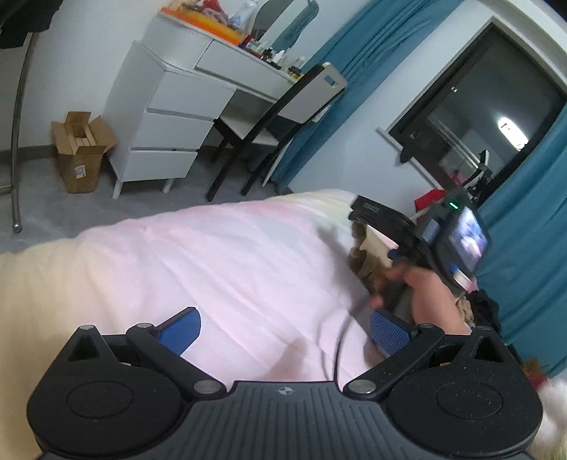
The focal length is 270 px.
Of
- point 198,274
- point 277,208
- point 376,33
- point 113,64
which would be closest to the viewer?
point 198,274

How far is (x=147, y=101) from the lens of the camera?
0.719 metres

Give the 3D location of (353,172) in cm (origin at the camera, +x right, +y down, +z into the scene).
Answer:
(46.4, -50.3, 174.1)

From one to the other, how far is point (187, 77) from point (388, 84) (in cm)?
138.1

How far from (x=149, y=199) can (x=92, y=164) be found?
342 millimetres

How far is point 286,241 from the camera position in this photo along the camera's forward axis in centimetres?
32.5

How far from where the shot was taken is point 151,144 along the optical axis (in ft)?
2.887

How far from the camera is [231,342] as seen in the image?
0.186 meters

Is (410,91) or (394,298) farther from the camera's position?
(410,91)

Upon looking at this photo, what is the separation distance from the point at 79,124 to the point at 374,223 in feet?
4.096

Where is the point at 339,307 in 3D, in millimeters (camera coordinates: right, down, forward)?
(62, 73, 299)

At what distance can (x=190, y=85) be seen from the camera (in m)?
0.773

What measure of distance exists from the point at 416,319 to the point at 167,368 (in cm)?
24.1

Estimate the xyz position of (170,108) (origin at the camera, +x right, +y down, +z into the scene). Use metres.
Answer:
(-0.418, -0.498, 0.800)

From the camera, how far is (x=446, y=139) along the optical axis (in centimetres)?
148.3

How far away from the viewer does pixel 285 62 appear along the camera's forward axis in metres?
1.344

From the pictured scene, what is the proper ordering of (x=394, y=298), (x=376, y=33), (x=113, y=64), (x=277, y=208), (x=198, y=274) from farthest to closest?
(x=376, y=33) > (x=113, y=64) > (x=277, y=208) > (x=394, y=298) > (x=198, y=274)

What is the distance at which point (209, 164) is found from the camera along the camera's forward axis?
160.1 centimetres

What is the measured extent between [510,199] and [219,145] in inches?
75.30

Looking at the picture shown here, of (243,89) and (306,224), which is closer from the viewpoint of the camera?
(306,224)

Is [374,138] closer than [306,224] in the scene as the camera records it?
No

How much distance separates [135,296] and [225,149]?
1.837m

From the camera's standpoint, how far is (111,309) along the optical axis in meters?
0.143
